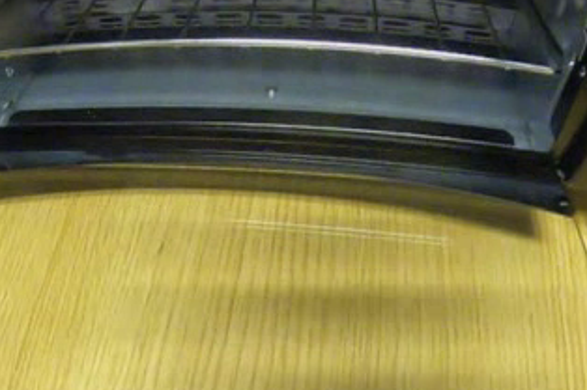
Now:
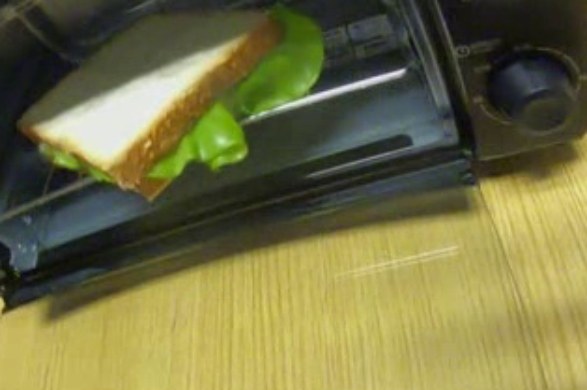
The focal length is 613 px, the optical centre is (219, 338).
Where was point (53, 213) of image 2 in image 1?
[39, 73]
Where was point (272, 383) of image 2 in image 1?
[276, 351]
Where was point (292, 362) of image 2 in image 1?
[307, 333]
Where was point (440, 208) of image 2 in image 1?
[497, 217]
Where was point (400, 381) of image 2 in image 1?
[430, 389]
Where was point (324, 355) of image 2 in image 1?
[348, 335]
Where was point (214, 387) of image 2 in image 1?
[198, 336]
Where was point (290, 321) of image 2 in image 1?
[315, 285]
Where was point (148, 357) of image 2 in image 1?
[116, 277]
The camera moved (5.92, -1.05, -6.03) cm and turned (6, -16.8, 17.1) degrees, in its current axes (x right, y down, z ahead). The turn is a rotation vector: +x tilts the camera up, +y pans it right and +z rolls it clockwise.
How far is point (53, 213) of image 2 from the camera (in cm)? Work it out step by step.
Same point in image 1: (39, 73)
Lens distortion: too large to triangulate
Depth ≈ 33.5 cm
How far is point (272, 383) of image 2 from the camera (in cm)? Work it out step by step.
Same point in image 1: (276, 351)
Lens distortion: too large to triangulate
Depth ≈ 25.0 cm
